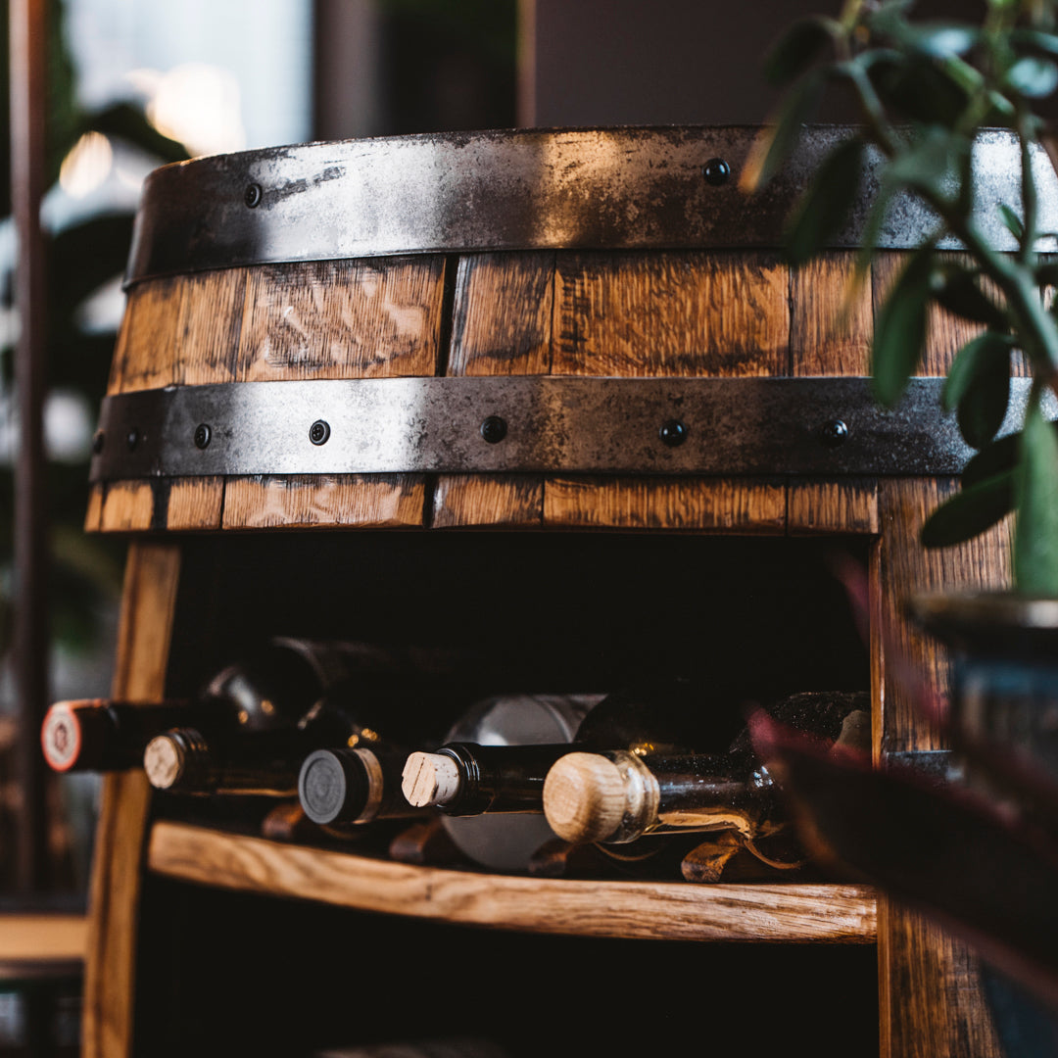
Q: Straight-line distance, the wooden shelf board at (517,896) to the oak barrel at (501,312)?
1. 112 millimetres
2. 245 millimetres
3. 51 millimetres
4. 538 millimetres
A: 2
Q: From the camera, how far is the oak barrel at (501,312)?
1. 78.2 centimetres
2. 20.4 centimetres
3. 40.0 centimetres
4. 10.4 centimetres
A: 1
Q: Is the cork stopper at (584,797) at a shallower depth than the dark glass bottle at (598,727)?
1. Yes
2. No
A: 1
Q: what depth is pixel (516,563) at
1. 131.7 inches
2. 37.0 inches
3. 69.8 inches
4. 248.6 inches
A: 2
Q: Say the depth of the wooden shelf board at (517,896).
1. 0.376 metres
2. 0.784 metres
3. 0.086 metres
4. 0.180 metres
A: 2
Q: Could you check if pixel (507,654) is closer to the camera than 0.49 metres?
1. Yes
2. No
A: 2
